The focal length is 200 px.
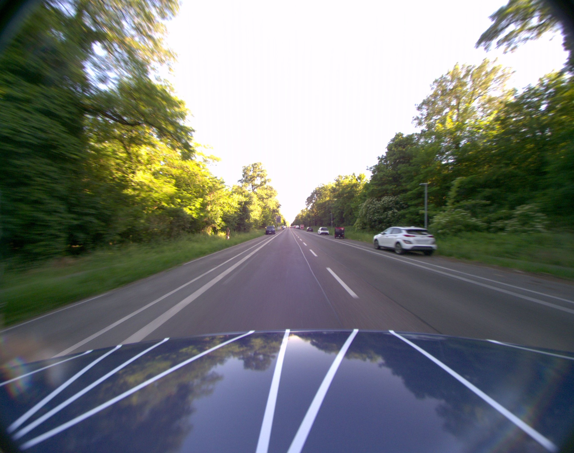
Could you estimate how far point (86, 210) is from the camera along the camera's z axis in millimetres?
10281

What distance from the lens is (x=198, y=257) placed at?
37.8 feet

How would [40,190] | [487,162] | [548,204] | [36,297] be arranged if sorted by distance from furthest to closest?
[487,162] > [548,204] > [40,190] > [36,297]

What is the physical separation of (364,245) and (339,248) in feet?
15.0

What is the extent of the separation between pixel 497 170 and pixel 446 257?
49.8ft

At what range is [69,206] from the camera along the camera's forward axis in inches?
429

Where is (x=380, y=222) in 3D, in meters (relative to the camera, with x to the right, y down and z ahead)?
(13.02, -0.85, 28.36)

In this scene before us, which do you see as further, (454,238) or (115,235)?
(454,238)

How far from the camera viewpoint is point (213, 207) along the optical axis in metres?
29.0

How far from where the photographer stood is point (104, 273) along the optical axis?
6899mm

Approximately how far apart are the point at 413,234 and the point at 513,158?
63.3ft

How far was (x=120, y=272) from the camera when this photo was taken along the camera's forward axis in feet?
23.7

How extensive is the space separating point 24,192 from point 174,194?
9.46 m

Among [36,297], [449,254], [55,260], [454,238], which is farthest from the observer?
[454,238]

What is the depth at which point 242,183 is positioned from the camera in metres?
69.4

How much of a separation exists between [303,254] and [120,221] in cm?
1124

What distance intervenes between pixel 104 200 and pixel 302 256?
12500mm

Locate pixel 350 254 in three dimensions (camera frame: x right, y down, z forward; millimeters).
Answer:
(3593, 1493, 11637)

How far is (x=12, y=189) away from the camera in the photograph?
8.04 m

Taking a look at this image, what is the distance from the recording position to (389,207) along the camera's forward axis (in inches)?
1008

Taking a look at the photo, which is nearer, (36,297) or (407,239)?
(36,297)

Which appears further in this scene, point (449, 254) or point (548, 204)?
point (548, 204)

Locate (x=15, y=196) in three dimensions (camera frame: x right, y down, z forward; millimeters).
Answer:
(-10619, -1273, 7851)
